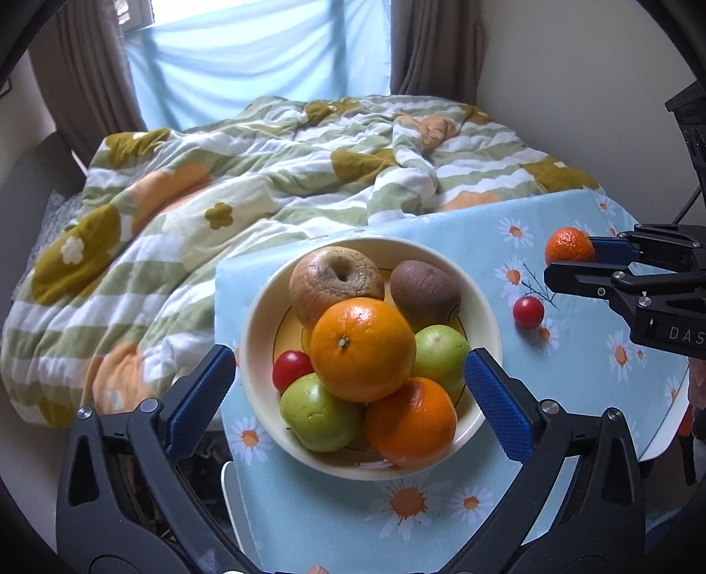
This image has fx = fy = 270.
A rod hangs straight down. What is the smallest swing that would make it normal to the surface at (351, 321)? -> roughly 14°
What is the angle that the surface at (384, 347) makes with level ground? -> roughly 30°
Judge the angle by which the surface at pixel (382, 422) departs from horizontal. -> roughly 41°
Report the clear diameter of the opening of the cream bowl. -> roughly 18.9 centimeters
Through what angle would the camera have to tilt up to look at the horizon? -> roughly 57°
